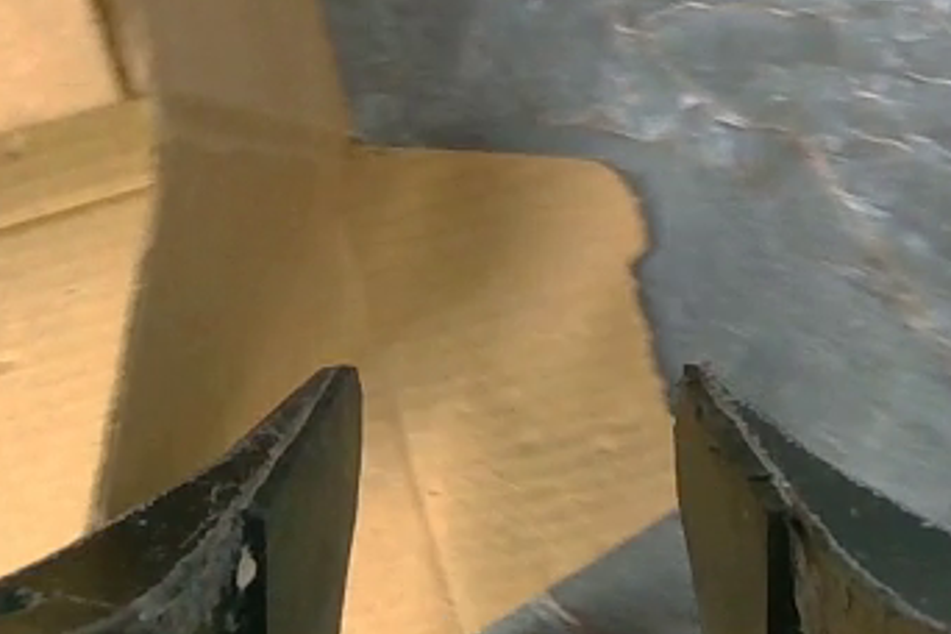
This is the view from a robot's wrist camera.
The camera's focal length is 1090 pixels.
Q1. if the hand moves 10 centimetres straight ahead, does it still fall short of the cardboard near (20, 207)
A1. nope

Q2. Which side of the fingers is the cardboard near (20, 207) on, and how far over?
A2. Maybe 8.3 centimetres to the left.

